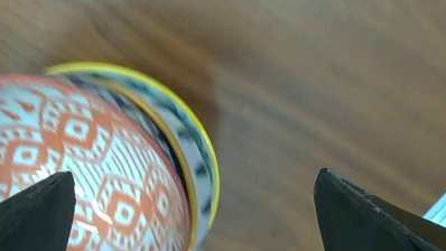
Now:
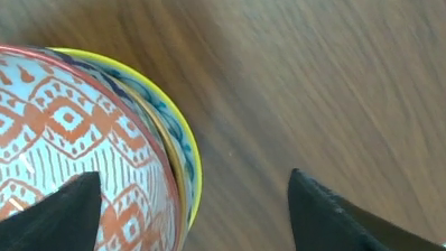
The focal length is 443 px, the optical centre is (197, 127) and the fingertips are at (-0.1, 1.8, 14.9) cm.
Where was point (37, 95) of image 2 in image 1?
[45, 119]
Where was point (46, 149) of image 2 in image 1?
[74, 163]
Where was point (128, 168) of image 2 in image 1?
[142, 153]
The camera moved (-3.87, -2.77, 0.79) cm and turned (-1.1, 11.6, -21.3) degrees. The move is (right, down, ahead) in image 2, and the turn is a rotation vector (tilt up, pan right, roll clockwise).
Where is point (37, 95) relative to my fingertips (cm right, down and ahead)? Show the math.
In image 1: (45, 119)
Lens distortion: small
With the camera's turn undone = (45, 119) rotated by (1.1, -11.6, 21.3) degrees = (-46, 32)
Shift in x = -46 - 37 = -83 px
Pixels from centre = -46 - 197 = -243 px
Depth = (focal length * move right - pixels from centre * move ahead) / shift = (443 * (-3.87) - (-243) * 0.79) / (-83) = (-1714.41 - (-191.97)) / (-83) = -1522.44 / (-83) = 18.3 cm
Right of the camera = (x - centre x) * depth / focal length = (37 - 197) * 18.3 / 443 = -6.6 cm
Down from the camera = (y - centre y) * depth / focal length = (95 - 127) * 18.3 / 443 = -1.3 cm
Offset = (right, down, depth) - fingertips = (-6.6, -1.3, 18.3) - (-0.1, 1.8, 14.9) = (-6.5, -3.1, 3.4) cm
Between the fingers? no
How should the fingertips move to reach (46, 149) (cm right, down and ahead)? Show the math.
In image 1: (74, 163)
Lens distortion: small
With the camera's turn undone = (74, 163) rotated by (1.1, -11.6, 21.3) degrees = (-31, 89)
Shift in x = -31 - 46 = -77 px
Pixels from centre = -31 - 197 = -228 px
Depth = (focal length * move right - pixels from centre * move ahead) / shift = (443 * (-3.87) - (-228) * 0.79) / (-77) = (-1714.41 - (-180.12)) / (-77) = -1534.29 / (-77) = 19.9 cm
Right of the camera = (x - centre x) * depth / focal length = (46 - 197) * 19.9 / 443 = -6.8 cm
Down from the camera = (y - centre y) * depth / focal length = (149 - 127) * 19.9 / 443 = 1.0 cm
Offset = (right, down, depth) - fingertips = (-6.8, 1.0, 19.9) - (-0.1, 1.8, 14.9) = (-6.7, -0.8, 5.0) cm
Between the fingers? no
